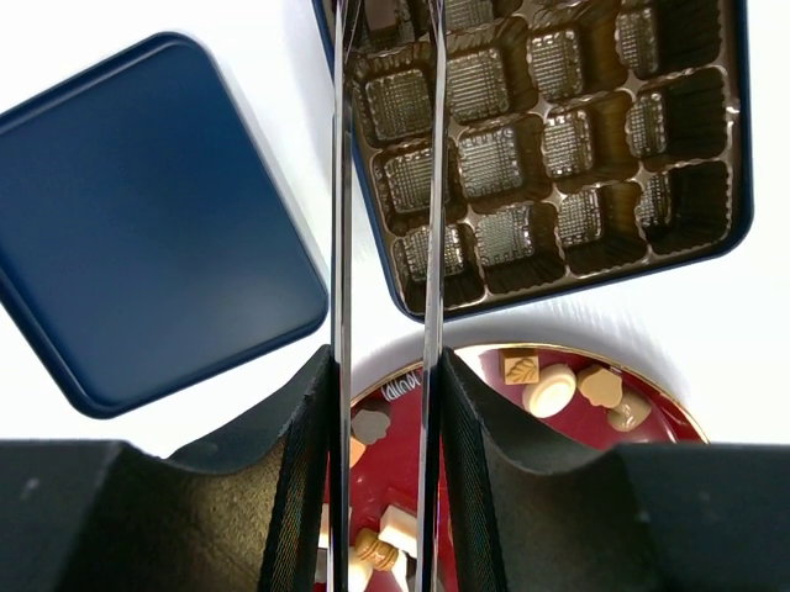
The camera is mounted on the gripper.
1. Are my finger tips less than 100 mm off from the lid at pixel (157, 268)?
no
